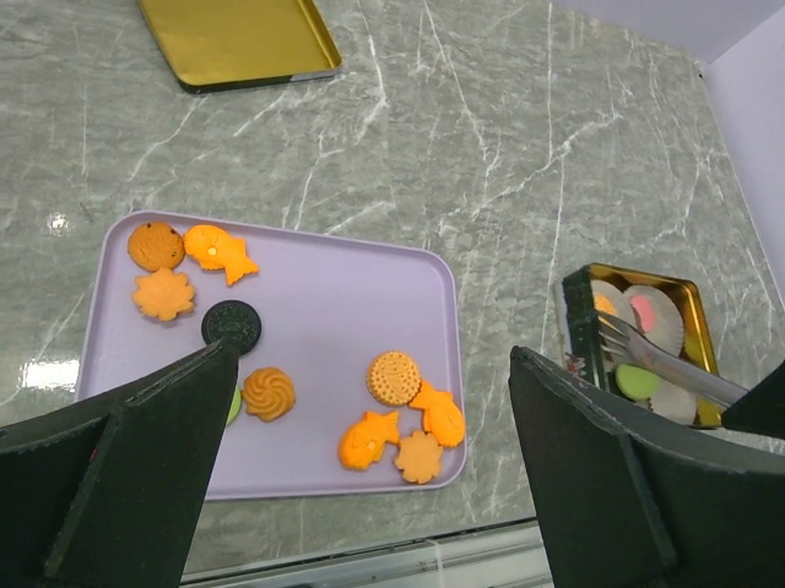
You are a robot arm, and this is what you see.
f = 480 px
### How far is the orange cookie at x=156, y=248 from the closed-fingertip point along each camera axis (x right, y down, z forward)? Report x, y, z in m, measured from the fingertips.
(-0.180, -0.057, 0.230)

